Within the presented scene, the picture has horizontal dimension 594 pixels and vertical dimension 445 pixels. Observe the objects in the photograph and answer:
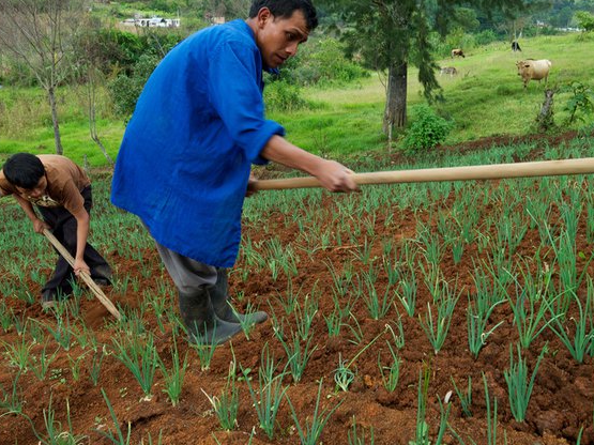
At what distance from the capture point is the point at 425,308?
2221 mm

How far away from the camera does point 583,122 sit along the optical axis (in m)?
7.66

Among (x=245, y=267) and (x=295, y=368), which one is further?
(x=245, y=267)

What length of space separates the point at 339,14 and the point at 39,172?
31.2 ft

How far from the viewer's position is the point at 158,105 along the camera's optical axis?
2.17 meters

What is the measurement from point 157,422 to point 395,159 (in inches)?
338

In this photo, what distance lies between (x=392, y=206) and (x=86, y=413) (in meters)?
2.80

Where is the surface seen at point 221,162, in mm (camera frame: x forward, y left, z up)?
(2147, 361, 297)

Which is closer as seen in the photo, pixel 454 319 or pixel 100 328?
pixel 454 319

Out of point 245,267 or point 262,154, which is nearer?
point 262,154

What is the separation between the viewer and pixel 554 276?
7.08 ft

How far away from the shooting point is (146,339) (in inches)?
103

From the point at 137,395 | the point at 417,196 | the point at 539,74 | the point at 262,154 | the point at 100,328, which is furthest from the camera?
the point at 539,74

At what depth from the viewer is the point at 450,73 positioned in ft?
63.7

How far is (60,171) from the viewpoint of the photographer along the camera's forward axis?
11.5 feet

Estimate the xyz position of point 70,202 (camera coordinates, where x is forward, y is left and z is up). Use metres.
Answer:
(3.51, 1.71, 0.16)

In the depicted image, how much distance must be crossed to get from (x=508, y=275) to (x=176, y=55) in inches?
75.5

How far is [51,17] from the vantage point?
12.3m

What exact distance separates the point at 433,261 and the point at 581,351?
0.92 meters

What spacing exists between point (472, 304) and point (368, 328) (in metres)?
0.51

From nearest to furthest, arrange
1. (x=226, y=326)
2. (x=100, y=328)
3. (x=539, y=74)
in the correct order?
1. (x=226, y=326)
2. (x=100, y=328)
3. (x=539, y=74)

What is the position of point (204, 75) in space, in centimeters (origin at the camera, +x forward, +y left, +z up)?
(201, 41, 67)

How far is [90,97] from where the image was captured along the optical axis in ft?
46.1
